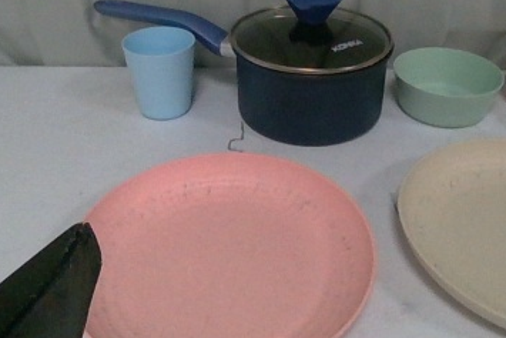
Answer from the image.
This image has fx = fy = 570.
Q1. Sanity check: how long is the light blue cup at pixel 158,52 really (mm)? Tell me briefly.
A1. Approximately 103 millimetres.

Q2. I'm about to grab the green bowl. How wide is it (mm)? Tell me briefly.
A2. My estimate is 111 millimetres.

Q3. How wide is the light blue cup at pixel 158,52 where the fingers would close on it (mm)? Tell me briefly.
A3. Around 62 millimetres, I'd say.

